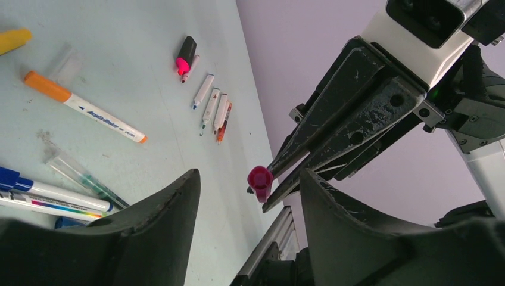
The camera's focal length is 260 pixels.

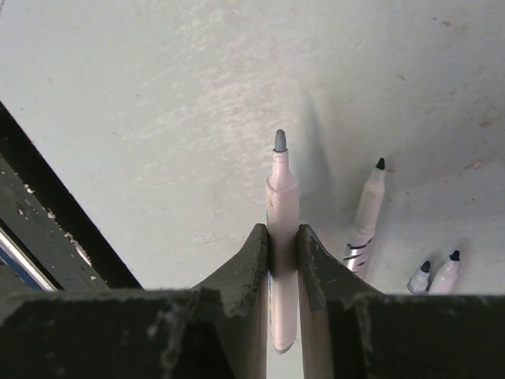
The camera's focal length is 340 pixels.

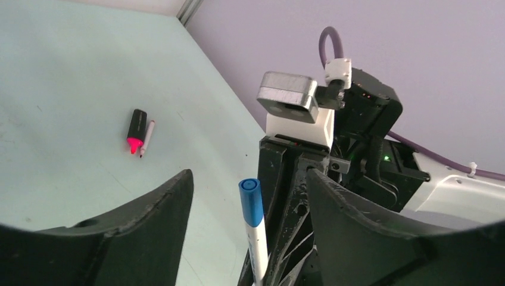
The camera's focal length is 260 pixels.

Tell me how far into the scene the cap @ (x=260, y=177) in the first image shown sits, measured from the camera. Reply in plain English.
The cap @ (x=260, y=177) in the first image shown has a depth from the camera of 17.1 centimetres.
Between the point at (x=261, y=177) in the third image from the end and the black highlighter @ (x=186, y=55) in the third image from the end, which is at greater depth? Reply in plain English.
From the camera's viewpoint, the farther of the point at (x=261, y=177) in the third image from the end and the black highlighter @ (x=186, y=55) in the third image from the end is the black highlighter @ (x=186, y=55) in the third image from the end.
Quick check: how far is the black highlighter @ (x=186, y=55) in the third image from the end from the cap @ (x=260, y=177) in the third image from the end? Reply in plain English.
The distance of the black highlighter @ (x=186, y=55) in the third image from the end from the cap @ (x=260, y=177) in the third image from the end is about 31.2 centimetres.
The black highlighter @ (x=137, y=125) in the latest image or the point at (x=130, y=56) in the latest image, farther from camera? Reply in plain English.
Measured from the camera, the farther of the black highlighter @ (x=137, y=125) in the latest image and the point at (x=130, y=56) in the latest image is the point at (x=130, y=56) in the latest image.
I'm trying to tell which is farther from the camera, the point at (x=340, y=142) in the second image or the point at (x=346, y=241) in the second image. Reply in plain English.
Comparing the point at (x=340, y=142) in the second image with the point at (x=346, y=241) in the second image, the object at greater depth is the point at (x=346, y=241) in the second image.
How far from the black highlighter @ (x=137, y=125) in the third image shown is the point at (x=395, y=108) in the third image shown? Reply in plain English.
Straight-line distance, the point at (x=395, y=108) in the third image shown to the black highlighter @ (x=137, y=125) in the third image shown: 39.7 centimetres.
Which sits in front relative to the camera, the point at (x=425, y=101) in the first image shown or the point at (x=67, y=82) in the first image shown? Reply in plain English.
Measured from the camera, the closer of the point at (x=425, y=101) in the first image shown and the point at (x=67, y=82) in the first image shown is the point at (x=425, y=101) in the first image shown.
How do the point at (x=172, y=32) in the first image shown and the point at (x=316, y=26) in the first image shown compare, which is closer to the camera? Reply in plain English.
Comparing the point at (x=172, y=32) in the first image shown and the point at (x=316, y=26) in the first image shown, the smaller distance from the camera belongs to the point at (x=172, y=32) in the first image shown.
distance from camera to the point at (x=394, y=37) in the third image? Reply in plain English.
From the lens, the point at (x=394, y=37) in the third image is about 57.8 centimetres away.
